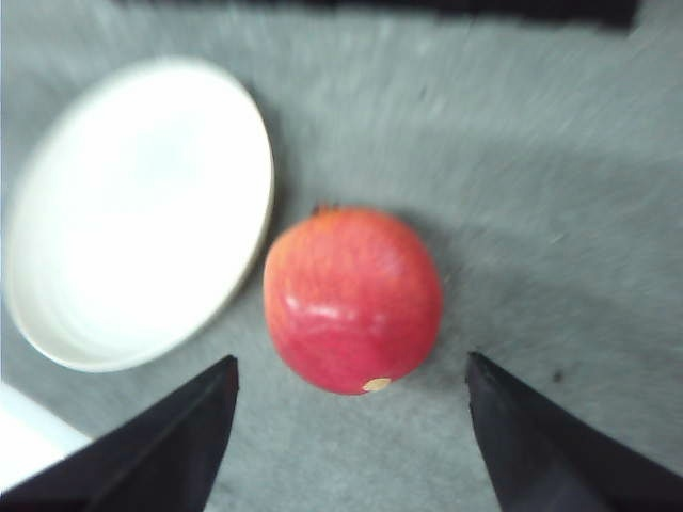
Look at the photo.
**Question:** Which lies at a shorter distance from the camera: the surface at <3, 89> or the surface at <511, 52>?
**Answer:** The surface at <511, 52>.

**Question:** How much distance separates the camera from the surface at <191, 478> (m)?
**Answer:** About 0.10 m.

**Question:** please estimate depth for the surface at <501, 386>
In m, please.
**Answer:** About 0.10 m.

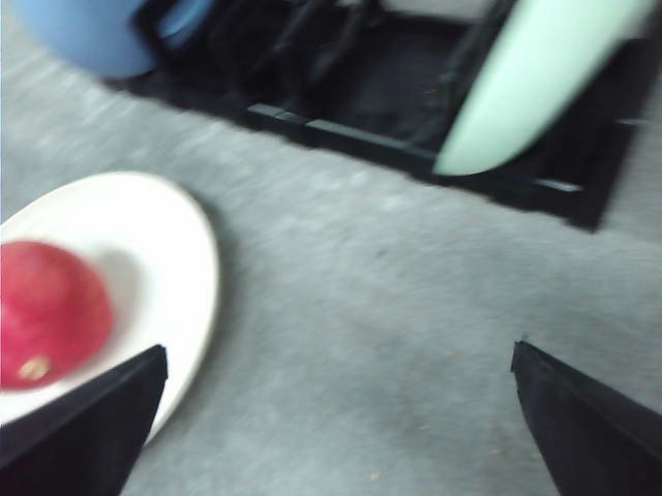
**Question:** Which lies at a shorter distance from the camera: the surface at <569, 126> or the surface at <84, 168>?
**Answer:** The surface at <569, 126>.

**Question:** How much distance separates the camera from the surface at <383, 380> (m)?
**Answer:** About 0.22 m.

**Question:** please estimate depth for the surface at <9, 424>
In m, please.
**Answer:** About 0.08 m.

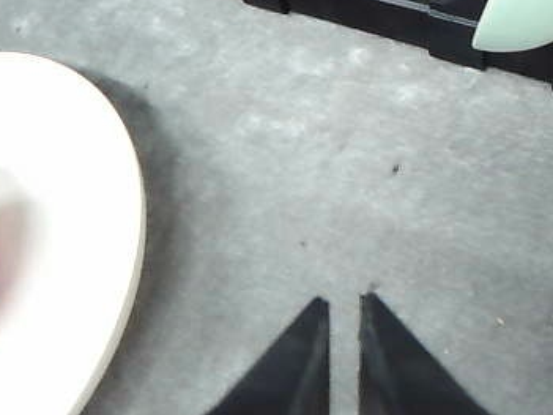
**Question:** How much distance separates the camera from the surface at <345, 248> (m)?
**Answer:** About 0.25 m.

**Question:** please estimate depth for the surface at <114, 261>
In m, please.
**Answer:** About 0.27 m.

